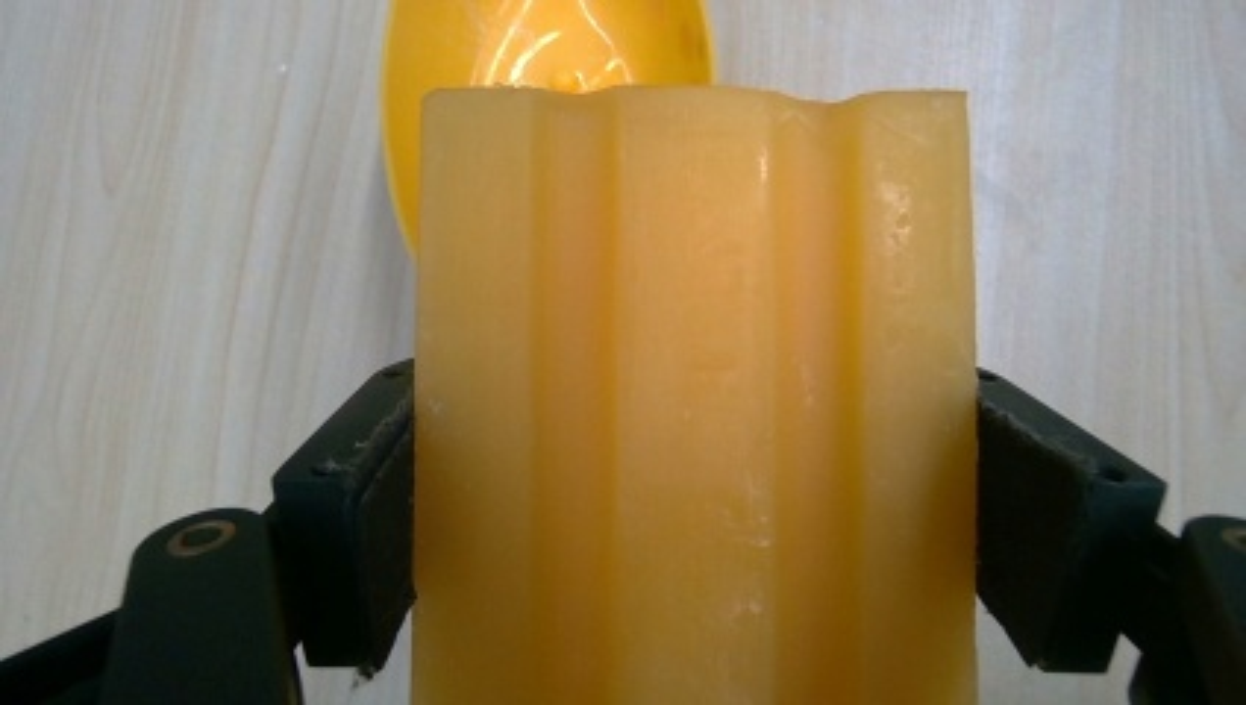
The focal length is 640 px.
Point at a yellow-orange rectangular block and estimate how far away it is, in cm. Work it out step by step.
Location: (694, 345)
Edge pixels: (418, 396), (974, 396)
Size in the image = 974 - 418 = 556 px
Physical size ~ 6.7 cm
Distance from the camera = focal length * physical size / size in the image = 640 * 6.7 / 556 = 7.7 cm
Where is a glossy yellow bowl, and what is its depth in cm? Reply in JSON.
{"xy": [565, 45], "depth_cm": 18.8}
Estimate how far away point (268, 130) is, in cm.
20.8
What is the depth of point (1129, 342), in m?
0.186
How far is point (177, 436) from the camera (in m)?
0.203
